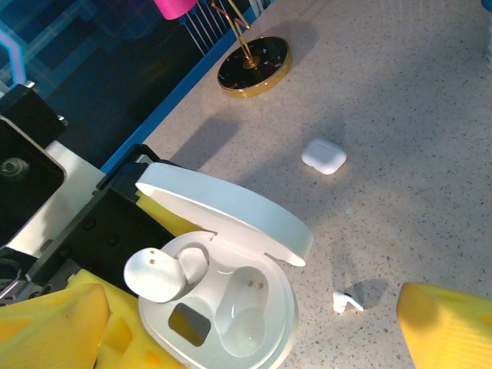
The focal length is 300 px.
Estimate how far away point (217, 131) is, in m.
0.564
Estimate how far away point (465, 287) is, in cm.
28.9
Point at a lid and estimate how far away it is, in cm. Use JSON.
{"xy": [223, 207], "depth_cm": 8.8}
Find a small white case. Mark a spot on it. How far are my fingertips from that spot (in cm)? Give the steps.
Where the fingertips would meet: pixel (251, 299), depth ~ 9.3 cm
Small white case: pixel (324, 155), depth ~ 41.2 cm
Ahead = object depth - fingertip depth = 41.2 - 9.3 = 31.9 cm
Right of the fingertips ~ 10.4 cm
Down from the fingertips ~ -7.8 cm
Distance = sqrt(ahead**2 + right**2 + down**2) = sqrt(31.9**2 + 10.4**2 + (-7.8)**2) = 34.4 cm
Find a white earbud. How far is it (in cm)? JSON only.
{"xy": [342, 299], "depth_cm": 31.6}
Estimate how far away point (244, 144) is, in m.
0.516
